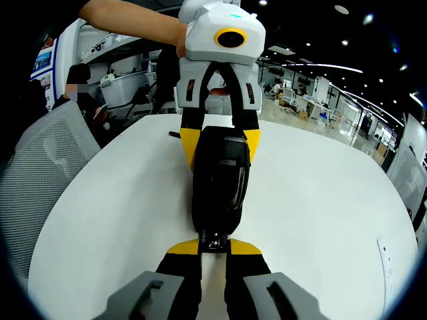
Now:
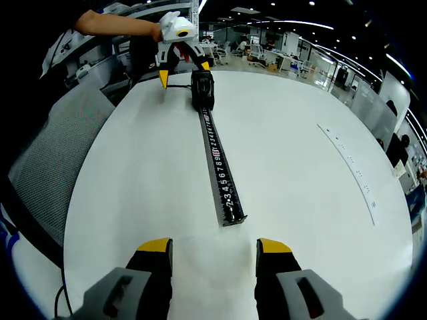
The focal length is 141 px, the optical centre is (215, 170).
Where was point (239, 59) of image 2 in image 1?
[271, 103]
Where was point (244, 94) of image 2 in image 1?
[290, 179]
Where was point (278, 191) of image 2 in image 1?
out of view
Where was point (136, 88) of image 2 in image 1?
[137, 124]
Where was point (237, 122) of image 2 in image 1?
hidden
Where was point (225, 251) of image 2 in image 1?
out of view
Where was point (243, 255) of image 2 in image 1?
out of view
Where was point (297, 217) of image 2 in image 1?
out of view
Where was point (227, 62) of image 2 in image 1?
hidden
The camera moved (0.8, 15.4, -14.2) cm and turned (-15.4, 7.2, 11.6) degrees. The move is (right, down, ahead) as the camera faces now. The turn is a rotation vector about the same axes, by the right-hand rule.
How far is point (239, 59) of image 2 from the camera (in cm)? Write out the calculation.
Match in image 1: (271, 103)
Lens distortion: too large to triangulate
Depth by eye ≈ 377.6 cm
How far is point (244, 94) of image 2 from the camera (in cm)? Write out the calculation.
Match in image 1: (290, 179)
Lens distortion: too large to triangulate
Depth by eye ≈ 35.7 cm
